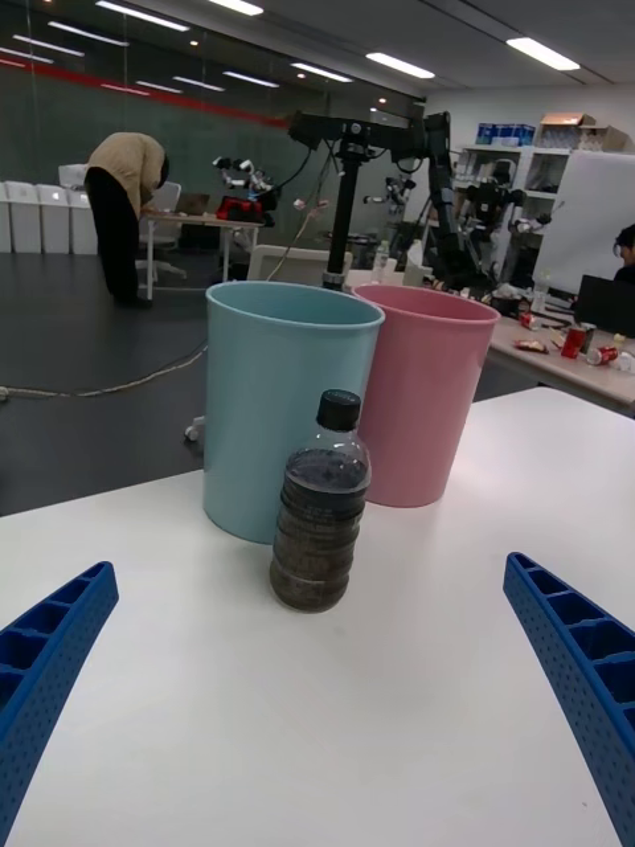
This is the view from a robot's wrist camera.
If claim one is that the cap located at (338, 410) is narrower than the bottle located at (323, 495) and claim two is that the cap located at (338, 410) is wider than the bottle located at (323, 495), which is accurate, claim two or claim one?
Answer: Claim one.
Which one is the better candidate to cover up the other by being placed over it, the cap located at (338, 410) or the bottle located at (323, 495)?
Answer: The bottle.
